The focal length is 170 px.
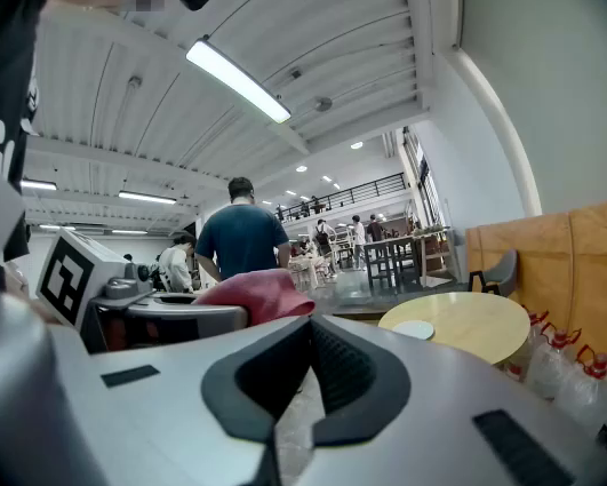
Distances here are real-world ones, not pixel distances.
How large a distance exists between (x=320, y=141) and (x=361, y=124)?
2.355ft

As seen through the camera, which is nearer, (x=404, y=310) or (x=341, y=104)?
(x=404, y=310)

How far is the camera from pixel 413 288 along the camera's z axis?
7.480 ft

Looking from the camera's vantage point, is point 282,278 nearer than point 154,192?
Yes

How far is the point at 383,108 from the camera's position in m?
1.946

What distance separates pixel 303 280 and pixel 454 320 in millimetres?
3562

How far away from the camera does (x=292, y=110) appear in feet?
6.159

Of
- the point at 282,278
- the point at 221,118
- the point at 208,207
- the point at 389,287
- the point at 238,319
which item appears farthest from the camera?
the point at 208,207

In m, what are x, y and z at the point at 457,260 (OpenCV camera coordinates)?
(2.099, 0.275, 1.854)

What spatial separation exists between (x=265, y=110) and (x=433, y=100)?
2.085 meters

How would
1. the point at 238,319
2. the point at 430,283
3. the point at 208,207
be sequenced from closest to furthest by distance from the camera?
the point at 238,319 → the point at 430,283 → the point at 208,207

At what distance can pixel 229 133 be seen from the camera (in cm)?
208.0

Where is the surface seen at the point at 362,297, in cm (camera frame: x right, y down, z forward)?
(96.4, 90.8, 266.3)

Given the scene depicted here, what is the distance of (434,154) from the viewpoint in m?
2.193

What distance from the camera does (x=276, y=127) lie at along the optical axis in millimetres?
1964

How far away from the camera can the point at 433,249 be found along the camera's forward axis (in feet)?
9.061

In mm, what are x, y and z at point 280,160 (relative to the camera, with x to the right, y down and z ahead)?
(-437, -1535, 2968)

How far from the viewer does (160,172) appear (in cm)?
227.2

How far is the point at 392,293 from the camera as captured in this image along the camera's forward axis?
2.413 meters

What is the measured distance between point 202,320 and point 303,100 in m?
2.455

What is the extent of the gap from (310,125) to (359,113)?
2.510 feet

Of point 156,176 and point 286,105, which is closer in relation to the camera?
point 286,105

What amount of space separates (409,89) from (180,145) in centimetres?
344.3
